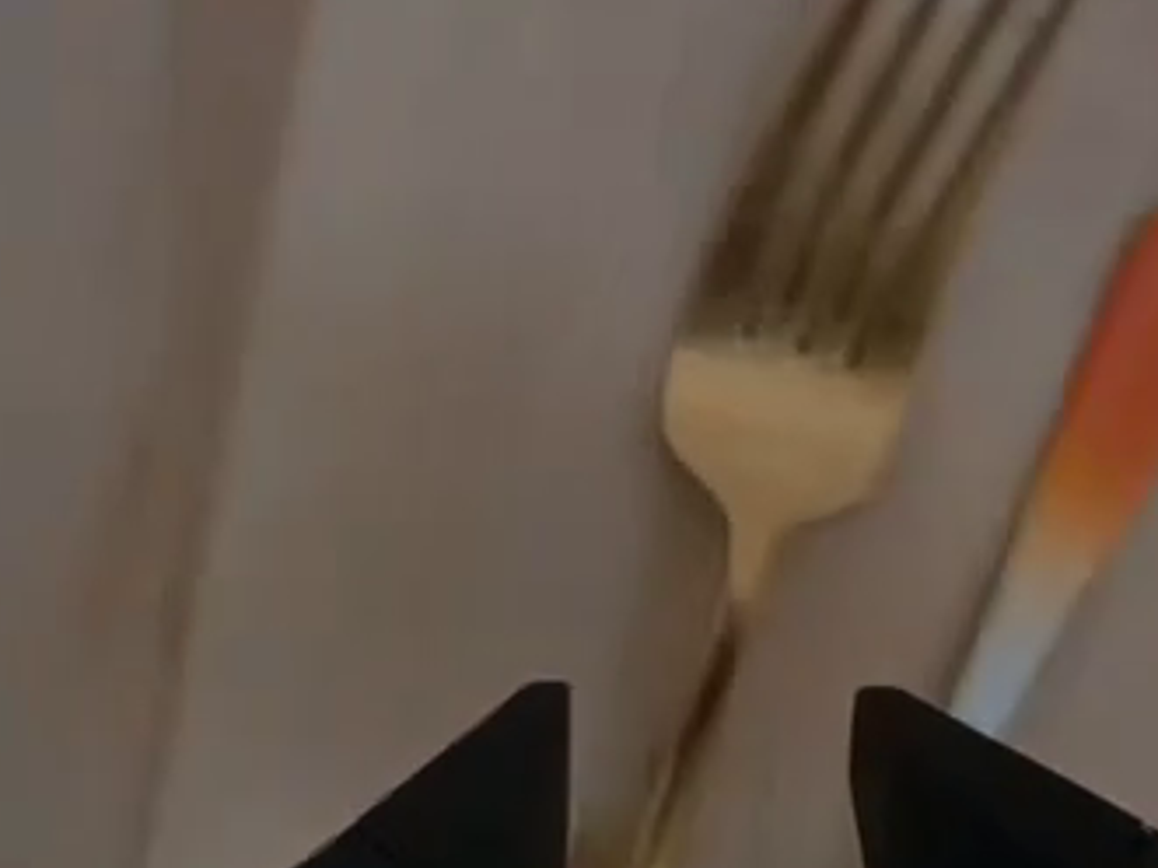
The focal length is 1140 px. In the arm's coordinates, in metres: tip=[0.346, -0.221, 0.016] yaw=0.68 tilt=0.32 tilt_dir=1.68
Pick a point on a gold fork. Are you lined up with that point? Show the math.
Gold fork: pixel (837, 243)
Spot straight below the gripper: (678, 696)
Error right in the image: about 0.017 m
Error up in the image: about 0.051 m
Image right, in the arm's axes = (cos(yaw), sin(yaw)) = (cos(0.68), sin(0.68)) = (0.778, 0.629)
Image up, in the arm's axes = (-sin(yaw), cos(yaw)) = (-0.629, 0.778)
Move = error right * image right + error up * image up = 0.017 * (0.778, 0.629) + 0.051 * (-0.629, 0.778) = (-0.019, 0.050) m
New position = tip + move = (0.346, -0.221) + (-0.019, 0.050) = (0.327, -0.171) m
Distance to move = sqrt((-0.019)^2 + 0.050^2) = 0.053 m
Lined up (within 0.02 m)? 0.053 >= 0.02, so no
